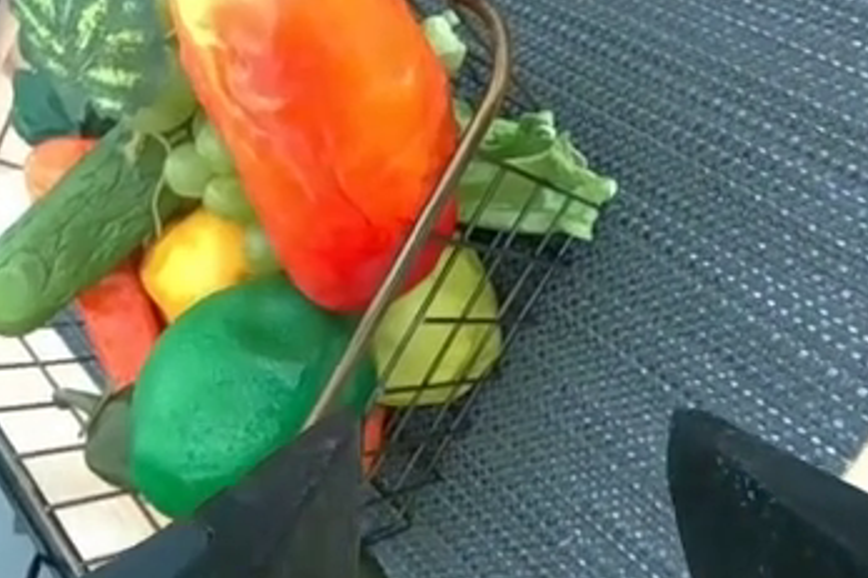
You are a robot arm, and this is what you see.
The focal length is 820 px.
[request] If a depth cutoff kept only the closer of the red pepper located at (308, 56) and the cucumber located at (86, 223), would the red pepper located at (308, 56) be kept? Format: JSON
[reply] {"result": "yes"}
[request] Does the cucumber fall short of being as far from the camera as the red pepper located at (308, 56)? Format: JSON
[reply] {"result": "no"}
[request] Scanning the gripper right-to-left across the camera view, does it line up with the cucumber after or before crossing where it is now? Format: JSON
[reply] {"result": "after"}
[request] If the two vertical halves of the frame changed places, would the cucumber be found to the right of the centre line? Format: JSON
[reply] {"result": "yes"}
